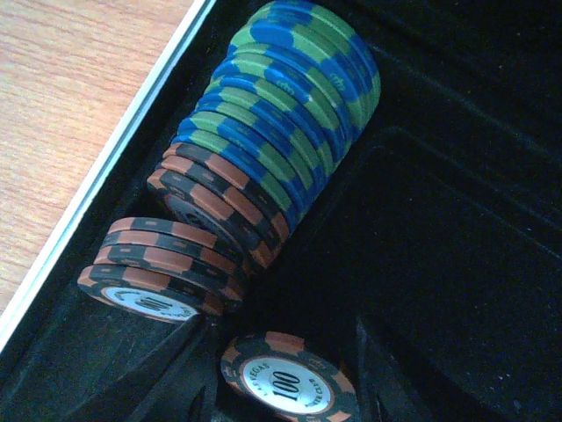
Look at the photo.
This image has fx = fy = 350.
Tell me how the hand must move, in its own frame, to be at the chip near [156, 296]. A rough figure will do.
3 centimetres left, then 2 centimetres up, then 0 centimetres back
